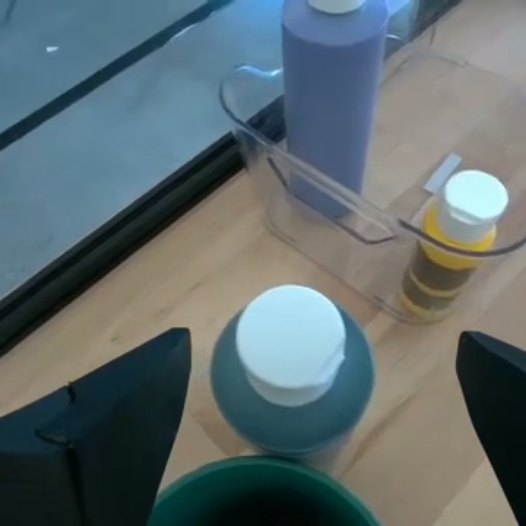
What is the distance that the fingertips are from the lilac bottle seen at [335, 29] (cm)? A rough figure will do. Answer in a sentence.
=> The distance from the fingertips to the lilac bottle seen at [335, 29] is 16 cm.
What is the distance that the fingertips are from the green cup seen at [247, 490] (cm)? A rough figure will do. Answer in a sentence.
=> The distance from the fingertips to the green cup seen at [247, 490] is 7 cm.
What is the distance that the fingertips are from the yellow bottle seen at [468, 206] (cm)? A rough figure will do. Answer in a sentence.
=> The distance from the fingertips to the yellow bottle seen at [468, 206] is 13 cm.
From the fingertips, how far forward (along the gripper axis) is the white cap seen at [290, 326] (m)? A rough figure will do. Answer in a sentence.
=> Projected onto the approach axis, the distance from the fingertips to the white cap seen at [290, 326] comes to 0.01 m.
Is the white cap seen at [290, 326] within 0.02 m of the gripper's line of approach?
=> yes
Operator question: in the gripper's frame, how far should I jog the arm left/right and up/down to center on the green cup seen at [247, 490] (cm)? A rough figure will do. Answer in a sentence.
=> The sideways and vertical offset from the gripper's axis to the green cup seen at [247, 490] is 2 cm to the left and 7 cm down.
